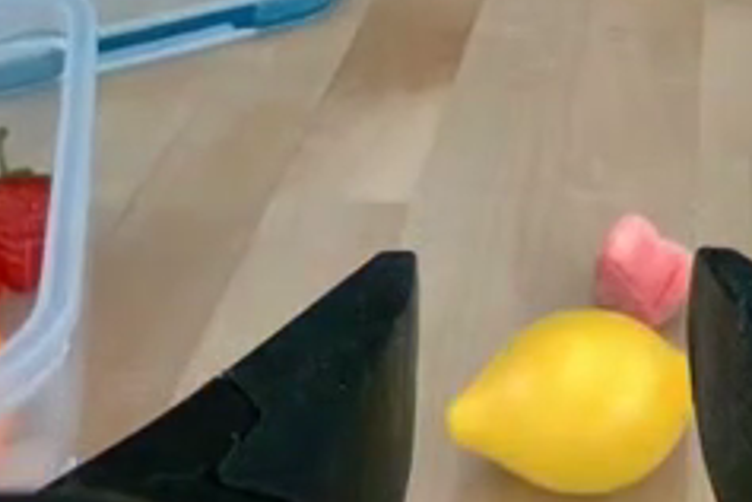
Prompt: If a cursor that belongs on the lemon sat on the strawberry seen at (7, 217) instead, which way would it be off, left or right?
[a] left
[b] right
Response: [a] left

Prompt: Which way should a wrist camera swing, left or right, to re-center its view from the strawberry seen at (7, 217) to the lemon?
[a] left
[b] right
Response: [b] right

